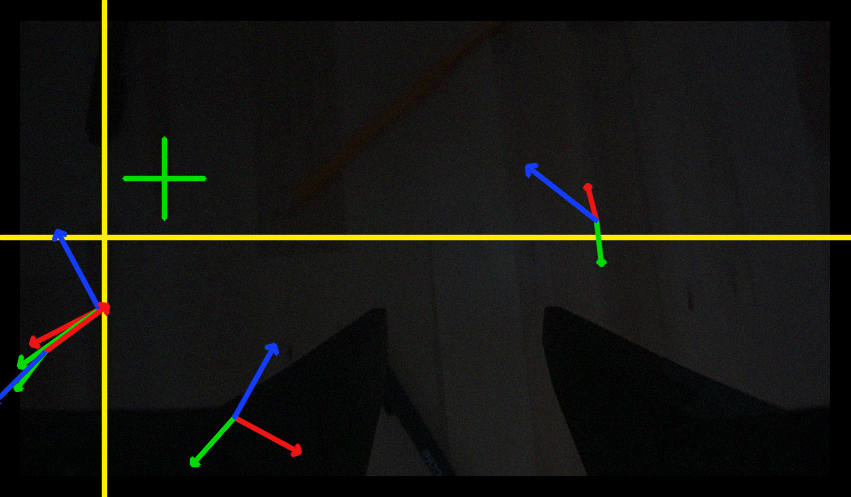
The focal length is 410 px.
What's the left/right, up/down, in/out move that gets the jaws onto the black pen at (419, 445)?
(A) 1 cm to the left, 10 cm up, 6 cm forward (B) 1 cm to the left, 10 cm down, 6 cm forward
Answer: B
